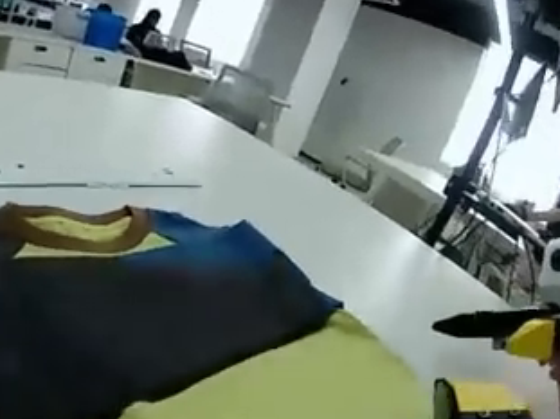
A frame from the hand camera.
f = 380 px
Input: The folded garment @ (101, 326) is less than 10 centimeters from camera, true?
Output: no
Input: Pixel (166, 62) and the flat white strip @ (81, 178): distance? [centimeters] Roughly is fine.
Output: 257 centimeters
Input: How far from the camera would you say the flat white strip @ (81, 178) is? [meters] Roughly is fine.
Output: 0.37 meters
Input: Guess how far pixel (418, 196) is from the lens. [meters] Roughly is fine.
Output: 2.29 meters
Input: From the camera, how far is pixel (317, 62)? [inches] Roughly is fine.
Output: 169 inches
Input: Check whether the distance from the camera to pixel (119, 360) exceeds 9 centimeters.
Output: yes
